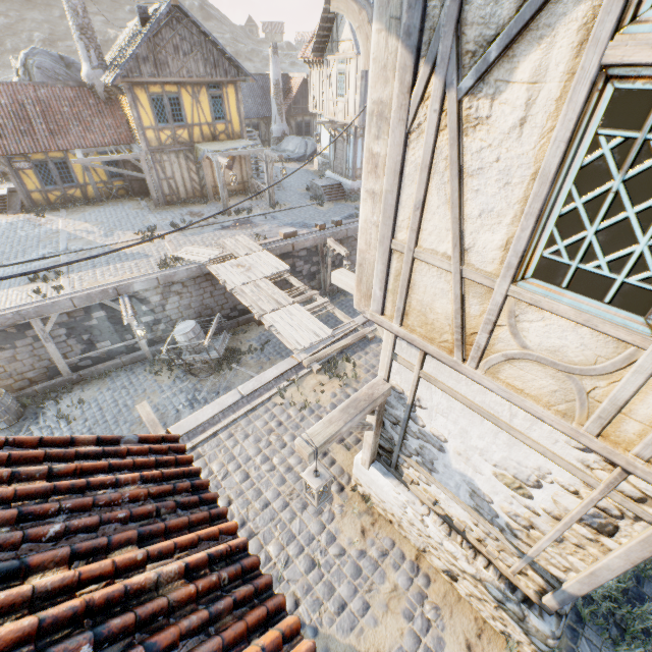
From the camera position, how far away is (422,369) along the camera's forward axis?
400cm

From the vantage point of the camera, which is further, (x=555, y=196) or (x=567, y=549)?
(x=567, y=549)

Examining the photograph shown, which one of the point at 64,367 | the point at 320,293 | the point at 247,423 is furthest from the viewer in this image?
the point at 320,293

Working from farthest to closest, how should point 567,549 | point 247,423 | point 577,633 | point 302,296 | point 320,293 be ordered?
point 320,293 → point 302,296 → point 247,423 → point 577,633 → point 567,549

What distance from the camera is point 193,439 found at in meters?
7.15

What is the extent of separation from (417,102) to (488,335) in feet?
6.52

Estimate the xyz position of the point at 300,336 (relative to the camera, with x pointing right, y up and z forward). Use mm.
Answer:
(-761, -314, 9555)

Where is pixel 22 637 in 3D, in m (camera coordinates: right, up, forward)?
(-1.55, -1.59, 1.67)

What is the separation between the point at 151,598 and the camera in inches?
85.7

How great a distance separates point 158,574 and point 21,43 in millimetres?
88255

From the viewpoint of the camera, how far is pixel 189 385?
12695mm

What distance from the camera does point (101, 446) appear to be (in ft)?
10.2

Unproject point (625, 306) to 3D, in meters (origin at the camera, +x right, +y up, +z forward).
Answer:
(1.94, 0.13, 2.11)

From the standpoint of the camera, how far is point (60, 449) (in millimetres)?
2766

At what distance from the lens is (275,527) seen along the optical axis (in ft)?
19.0

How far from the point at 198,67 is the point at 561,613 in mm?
23046

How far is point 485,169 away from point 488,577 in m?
5.13

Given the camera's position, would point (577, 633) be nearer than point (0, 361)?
Yes

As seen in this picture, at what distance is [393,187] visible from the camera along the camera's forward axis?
297 centimetres

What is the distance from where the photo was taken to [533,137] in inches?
82.5

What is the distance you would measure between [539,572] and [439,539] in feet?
4.28

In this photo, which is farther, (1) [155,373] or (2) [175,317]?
(2) [175,317]

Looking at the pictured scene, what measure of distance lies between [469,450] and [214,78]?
21112 mm
